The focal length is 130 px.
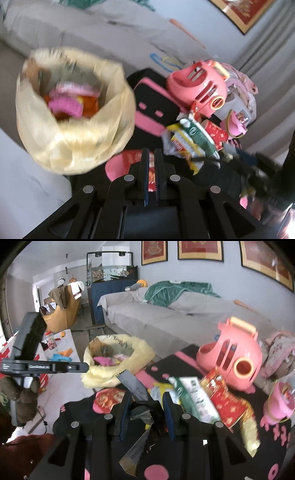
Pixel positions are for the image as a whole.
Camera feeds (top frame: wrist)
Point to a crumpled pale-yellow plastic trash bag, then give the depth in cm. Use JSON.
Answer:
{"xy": [75, 143], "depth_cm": 15.4}

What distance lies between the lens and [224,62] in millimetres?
1233

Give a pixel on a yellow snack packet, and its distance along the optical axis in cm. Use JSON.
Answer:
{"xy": [184, 146], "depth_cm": 24.1}

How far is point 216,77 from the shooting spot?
1.149ft

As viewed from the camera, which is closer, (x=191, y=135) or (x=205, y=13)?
(x=191, y=135)

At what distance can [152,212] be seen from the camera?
16.3 cm

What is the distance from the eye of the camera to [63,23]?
21.36 inches

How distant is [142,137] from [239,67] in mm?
1427

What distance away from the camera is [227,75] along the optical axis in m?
0.357

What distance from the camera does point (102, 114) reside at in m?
0.208

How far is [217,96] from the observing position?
36.2 cm

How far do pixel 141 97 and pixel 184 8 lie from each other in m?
1.318

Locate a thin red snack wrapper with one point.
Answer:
[151, 178]

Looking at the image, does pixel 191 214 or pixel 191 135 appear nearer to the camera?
pixel 191 214

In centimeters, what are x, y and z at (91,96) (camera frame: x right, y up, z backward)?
(-13.3, 5.4, -28.6)

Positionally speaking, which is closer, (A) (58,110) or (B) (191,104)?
(A) (58,110)

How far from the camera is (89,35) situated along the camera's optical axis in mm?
593

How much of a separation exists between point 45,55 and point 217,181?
0.496m

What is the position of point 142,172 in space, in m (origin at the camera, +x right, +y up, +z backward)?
(-0.004, -0.038, -0.088)

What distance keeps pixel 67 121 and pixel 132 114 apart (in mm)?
113
